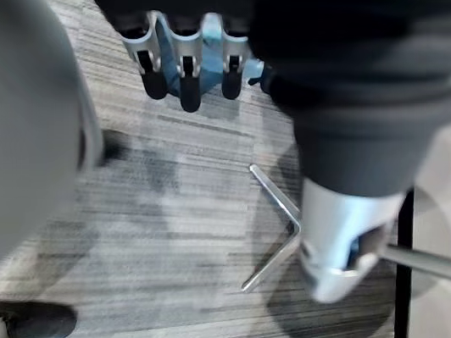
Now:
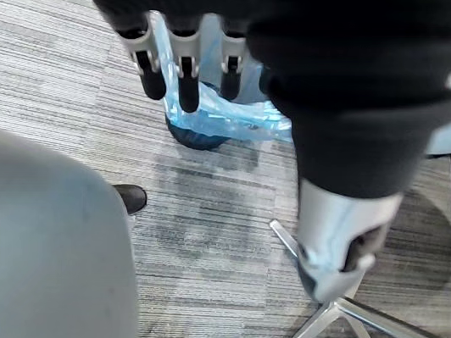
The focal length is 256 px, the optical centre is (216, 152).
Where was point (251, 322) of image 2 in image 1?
[233, 250]
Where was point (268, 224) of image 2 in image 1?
[248, 167]
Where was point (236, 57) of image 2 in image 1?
on the gripper
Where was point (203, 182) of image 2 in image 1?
[188, 130]
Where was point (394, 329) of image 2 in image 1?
hidden
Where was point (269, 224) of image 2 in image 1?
[248, 168]
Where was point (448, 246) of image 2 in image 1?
hidden
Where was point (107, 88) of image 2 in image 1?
[86, 31]
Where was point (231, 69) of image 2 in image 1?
on the gripper
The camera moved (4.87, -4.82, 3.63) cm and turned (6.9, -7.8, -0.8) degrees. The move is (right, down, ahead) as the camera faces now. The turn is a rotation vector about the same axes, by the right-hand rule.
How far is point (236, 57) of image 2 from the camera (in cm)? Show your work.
In image 1: it moves with the camera, so can't triangulate
Depth by eye ≈ 14.5 cm
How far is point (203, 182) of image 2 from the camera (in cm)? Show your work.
In image 1: (188, 130)
Lens distortion: small
Corrected for the turn = (188, 130) rotated by (-6.9, 7.8, 0.8) degrees = (223, 161)
Parallax in y = 161 - 182 = -21 px
Pixels from centre = 161 - 152 = 9 px
Depth = (focal length × move down - pixels from centre × move ahead) / parallax = (256 × (-4.82) - 9 × 3.63) / (-21) = (-1233.92 - 32.67) / (-21) = -1266.59 / (-21) = 60.3 cm
